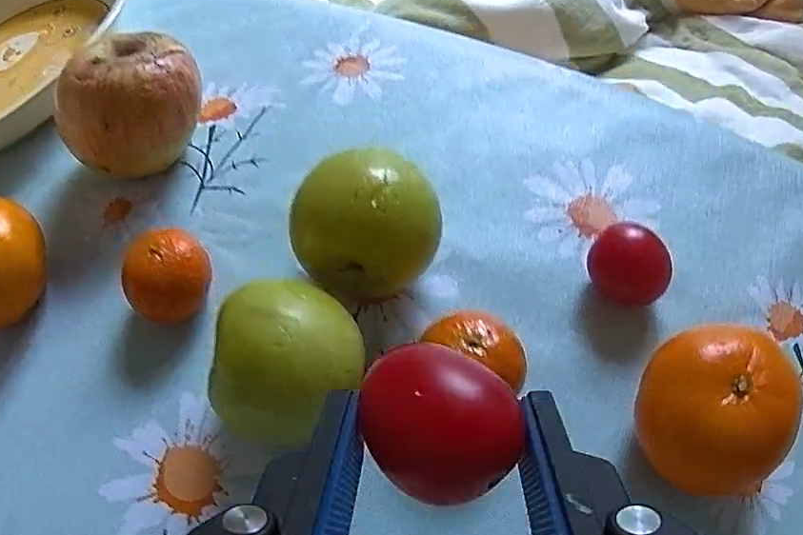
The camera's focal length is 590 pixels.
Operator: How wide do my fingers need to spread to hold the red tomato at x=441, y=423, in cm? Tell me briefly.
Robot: Around 3.4 cm, I'd say.
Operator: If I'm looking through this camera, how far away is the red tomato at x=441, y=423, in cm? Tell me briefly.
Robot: Estimated at 10.5 cm.
